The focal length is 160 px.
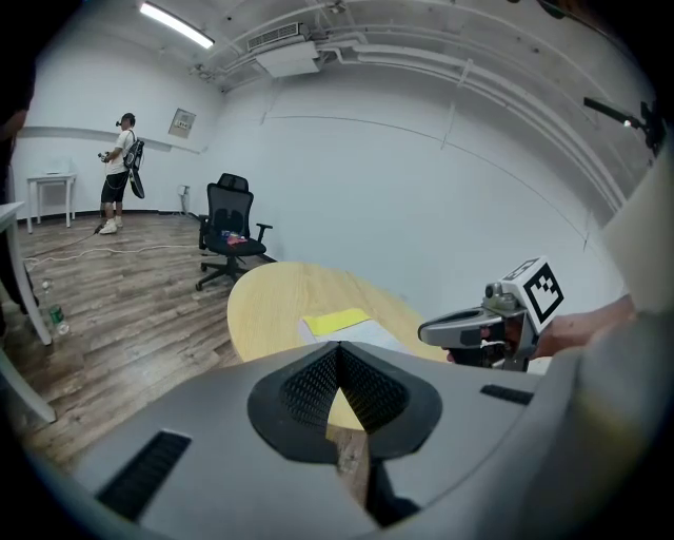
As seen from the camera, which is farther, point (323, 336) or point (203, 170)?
point (203, 170)

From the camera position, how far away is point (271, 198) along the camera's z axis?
2072 millimetres

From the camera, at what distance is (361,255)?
5.912 ft

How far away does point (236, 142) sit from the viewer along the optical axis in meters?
2.139

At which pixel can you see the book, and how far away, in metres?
(343, 326), 0.316 metres

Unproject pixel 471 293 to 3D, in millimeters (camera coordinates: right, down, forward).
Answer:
(1502, 295, 1463)

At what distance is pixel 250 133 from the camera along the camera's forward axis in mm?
2019

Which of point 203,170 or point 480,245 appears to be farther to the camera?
point 203,170

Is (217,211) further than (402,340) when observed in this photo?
Yes

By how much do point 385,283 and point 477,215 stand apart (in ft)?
4.129

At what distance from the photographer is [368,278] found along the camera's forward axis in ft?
5.987

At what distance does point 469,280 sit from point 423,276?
52.6 centimetres

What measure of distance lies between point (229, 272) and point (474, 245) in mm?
2535

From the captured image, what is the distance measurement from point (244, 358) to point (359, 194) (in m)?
1.810

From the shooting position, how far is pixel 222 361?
74.8 centimetres

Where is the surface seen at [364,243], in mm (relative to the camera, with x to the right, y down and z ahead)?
(313, -275, 1764)

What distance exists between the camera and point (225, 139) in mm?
2213

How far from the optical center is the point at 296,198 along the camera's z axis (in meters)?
1.941
